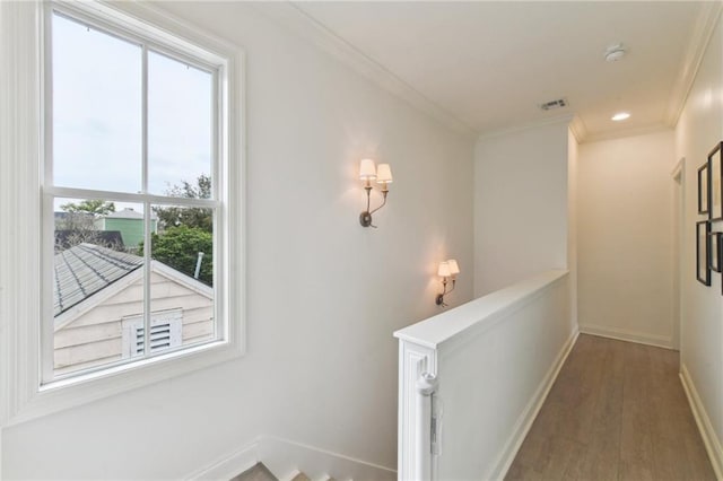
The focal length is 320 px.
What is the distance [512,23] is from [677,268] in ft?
12.2

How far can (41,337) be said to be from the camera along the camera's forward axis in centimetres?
120

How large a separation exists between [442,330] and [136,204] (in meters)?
1.49

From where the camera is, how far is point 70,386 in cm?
121

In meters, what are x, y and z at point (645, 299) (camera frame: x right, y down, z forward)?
(3.62, 0.75, 4.02)

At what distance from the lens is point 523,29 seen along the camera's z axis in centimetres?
209

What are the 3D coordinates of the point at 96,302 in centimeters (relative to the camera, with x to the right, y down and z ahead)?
(-114, 26, 136)

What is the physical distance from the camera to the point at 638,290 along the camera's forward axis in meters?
4.07

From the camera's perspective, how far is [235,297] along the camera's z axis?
170cm

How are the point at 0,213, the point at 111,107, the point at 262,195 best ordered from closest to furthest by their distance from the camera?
the point at 0,213 < the point at 111,107 < the point at 262,195

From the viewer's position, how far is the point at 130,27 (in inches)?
55.7

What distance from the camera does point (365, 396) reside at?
100 inches

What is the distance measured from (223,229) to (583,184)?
15.7 feet

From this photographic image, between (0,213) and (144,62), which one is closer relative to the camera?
(0,213)

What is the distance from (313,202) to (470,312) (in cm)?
120

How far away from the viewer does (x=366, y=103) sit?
261cm

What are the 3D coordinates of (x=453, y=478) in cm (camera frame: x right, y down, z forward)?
(40, 104, 139)

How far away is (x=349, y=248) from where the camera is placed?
96.0 inches

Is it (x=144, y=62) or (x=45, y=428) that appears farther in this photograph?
(x=144, y=62)

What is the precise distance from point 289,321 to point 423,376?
1.04 meters

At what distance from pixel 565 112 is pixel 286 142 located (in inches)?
126

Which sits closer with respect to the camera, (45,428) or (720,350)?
(45,428)

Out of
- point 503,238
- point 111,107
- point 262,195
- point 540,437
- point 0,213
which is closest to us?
point 0,213
